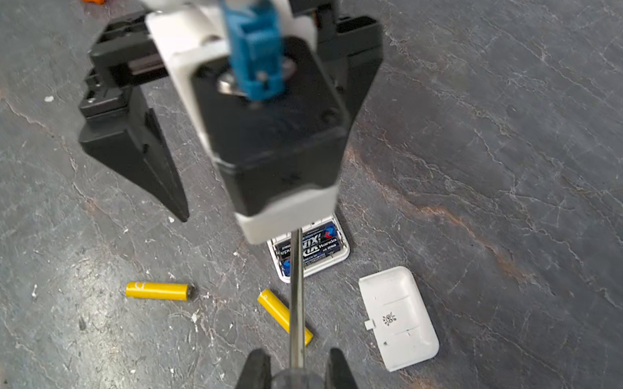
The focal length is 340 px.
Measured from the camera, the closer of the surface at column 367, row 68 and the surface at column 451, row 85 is the surface at column 367, row 68.
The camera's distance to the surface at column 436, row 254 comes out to 25.6 cm.
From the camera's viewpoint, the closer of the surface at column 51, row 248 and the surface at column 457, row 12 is the surface at column 51, row 248.
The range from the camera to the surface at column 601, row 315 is 24.1 cm.
